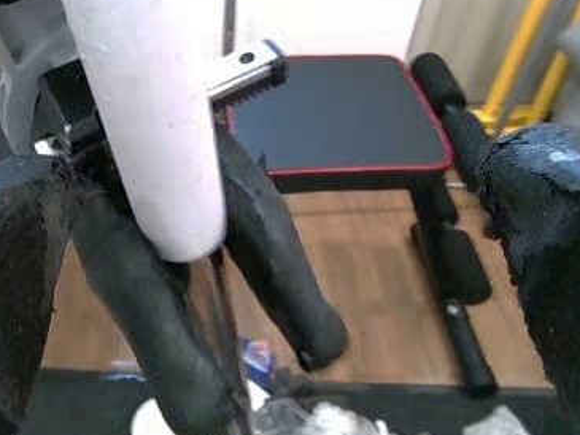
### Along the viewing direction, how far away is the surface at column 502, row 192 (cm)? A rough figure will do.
Somewhere near 10 cm.

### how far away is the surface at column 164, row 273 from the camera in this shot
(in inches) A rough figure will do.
Roughly 6 in.

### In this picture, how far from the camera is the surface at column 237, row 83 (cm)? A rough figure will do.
Close to 19 cm.

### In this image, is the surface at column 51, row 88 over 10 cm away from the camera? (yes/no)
Yes.

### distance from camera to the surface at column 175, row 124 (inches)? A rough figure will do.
Roughly 5 in.

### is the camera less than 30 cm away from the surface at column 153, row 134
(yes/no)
Yes.

